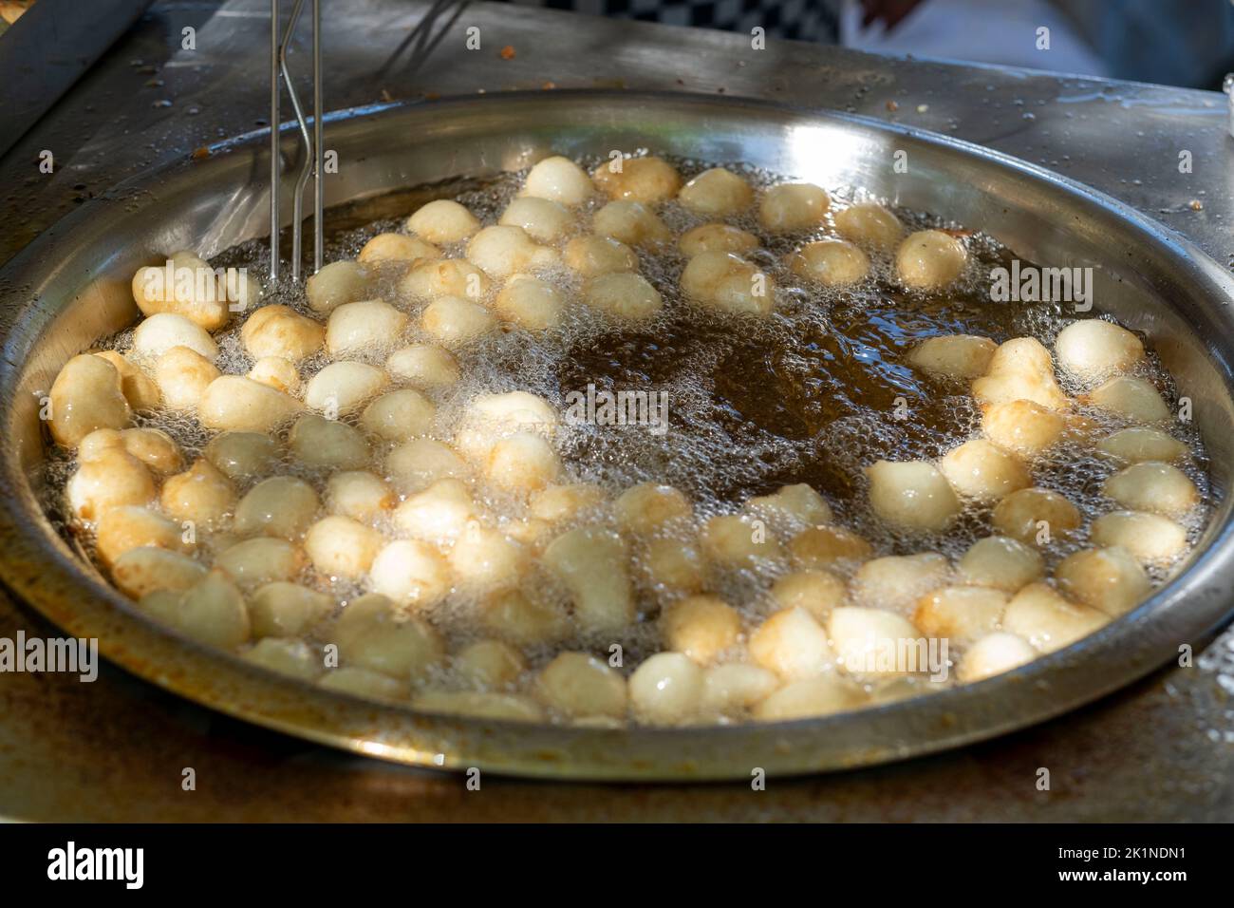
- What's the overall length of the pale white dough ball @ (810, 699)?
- 1.7 in
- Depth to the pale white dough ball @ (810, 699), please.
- 28.6 in
